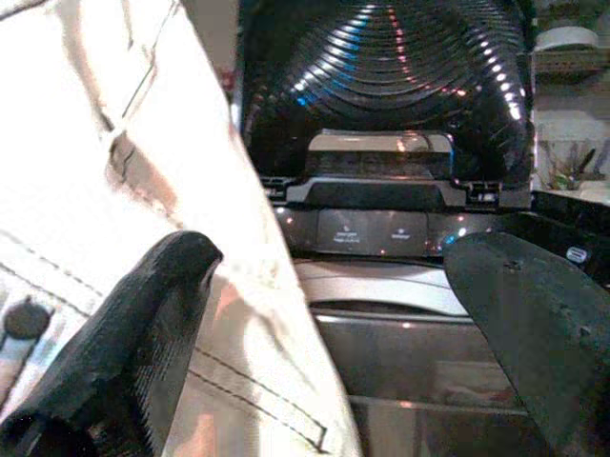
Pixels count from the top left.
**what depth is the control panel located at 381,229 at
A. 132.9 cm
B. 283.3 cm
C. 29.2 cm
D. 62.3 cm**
D

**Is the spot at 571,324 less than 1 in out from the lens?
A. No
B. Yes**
A

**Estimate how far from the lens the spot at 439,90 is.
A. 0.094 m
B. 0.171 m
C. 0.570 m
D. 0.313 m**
C

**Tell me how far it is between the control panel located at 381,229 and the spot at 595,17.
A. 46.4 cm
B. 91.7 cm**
B

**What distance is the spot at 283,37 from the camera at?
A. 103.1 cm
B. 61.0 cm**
B

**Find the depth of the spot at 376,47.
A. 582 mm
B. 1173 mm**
A

